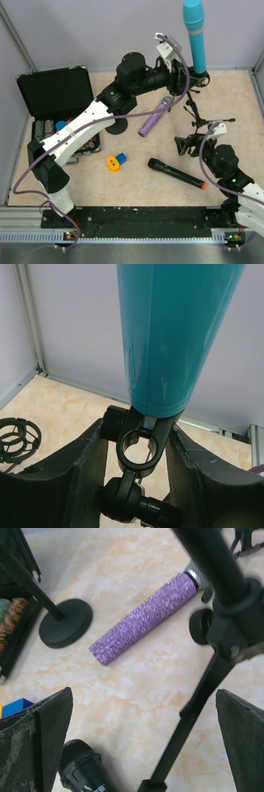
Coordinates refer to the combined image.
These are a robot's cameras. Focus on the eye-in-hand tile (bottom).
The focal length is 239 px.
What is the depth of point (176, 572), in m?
0.43
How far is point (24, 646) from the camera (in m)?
0.46
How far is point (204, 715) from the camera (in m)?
0.28
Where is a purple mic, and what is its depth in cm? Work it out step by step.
Position in the image: (148, 616)
Edges: (141, 604), (158, 625)
Span in the image = √((158 − 141)² + (625 − 604)²) = 27 px
Physical span ≈ 4.1 cm
Depth = focal length × physical span ÷ span in the image = 239 × 4.1 ÷ 27 = 36.3 cm
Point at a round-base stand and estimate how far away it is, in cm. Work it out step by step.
Position in the image: (65, 621)
Edges: (50, 647), (81, 599)
Span in the image = √((81 − 50)² + (647 − 599)²) = 57 px
Physical span ≈ 10.7 cm
Depth = focal length × physical span ÷ span in the image = 239 × 10.7 ÷ 57 = 44.9 cm
